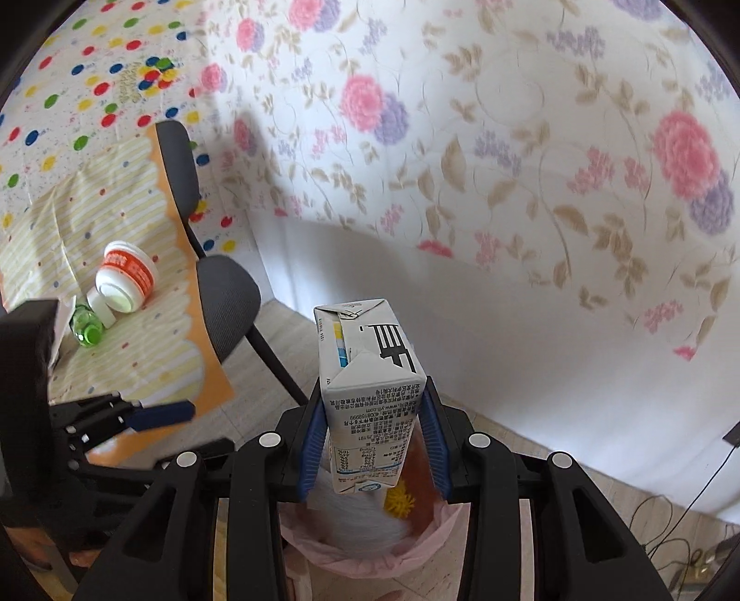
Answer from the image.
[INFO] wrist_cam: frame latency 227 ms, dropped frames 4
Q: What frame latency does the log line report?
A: 227 ms
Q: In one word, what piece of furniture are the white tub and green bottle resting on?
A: Chair
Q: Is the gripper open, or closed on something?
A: Closed on a carton
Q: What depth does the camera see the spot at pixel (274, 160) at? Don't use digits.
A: Sixty-four centimetres
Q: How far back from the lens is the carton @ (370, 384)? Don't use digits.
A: Ten centimetres
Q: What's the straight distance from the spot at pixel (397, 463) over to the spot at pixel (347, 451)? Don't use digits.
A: Three centimetres
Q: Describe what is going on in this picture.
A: A black gripper holds a white drink carton with dark printing above a container lined with a pale plastic bag. To the left is a dark chair covered with a striped yellow cloth, with a white tub with an orange label and a green bottle lying on it. Behind them, a floral covering and a polka-dot covering hang along the walls.
